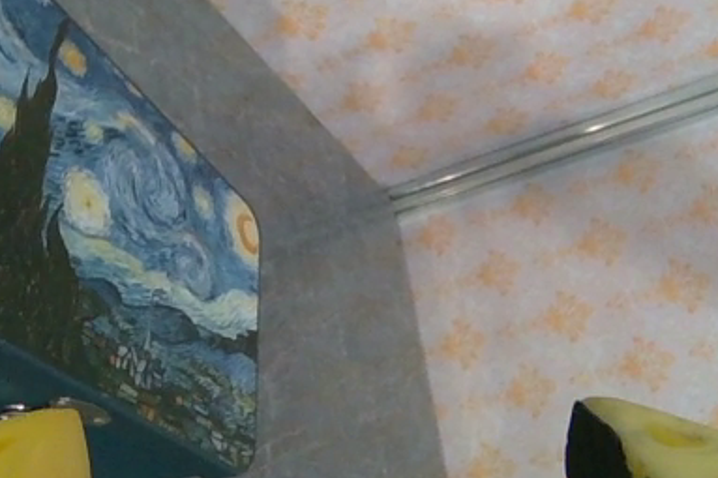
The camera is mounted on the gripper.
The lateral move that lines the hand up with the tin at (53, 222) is 9 centimeters left.
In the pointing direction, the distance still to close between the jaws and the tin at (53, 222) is 13 centimeters.
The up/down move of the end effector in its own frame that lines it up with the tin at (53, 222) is 4 centimeters down.
